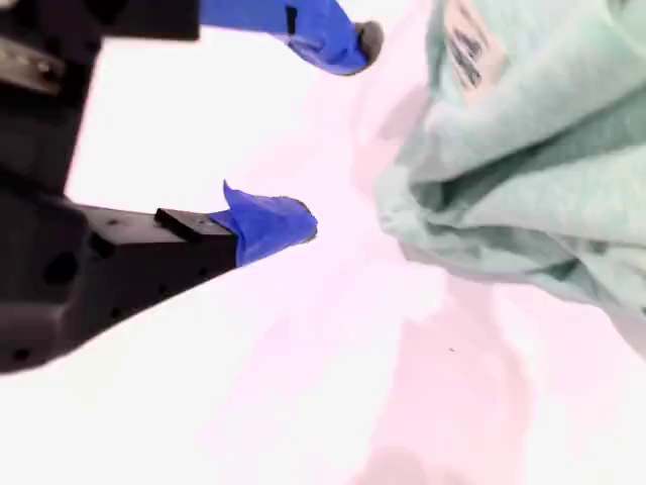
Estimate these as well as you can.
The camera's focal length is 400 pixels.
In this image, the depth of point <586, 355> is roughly 9.1 cm.
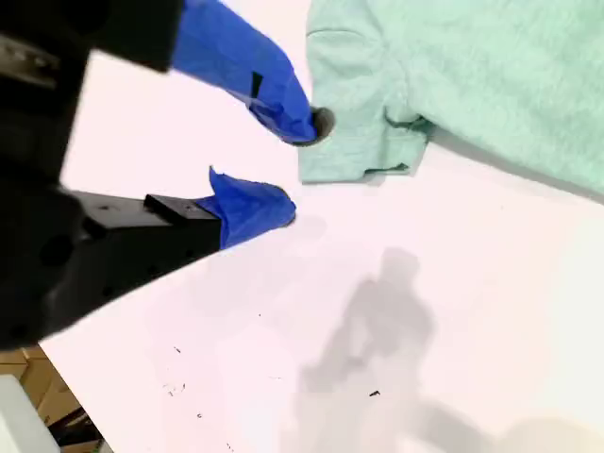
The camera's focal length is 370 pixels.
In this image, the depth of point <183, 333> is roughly 20.1 cm.
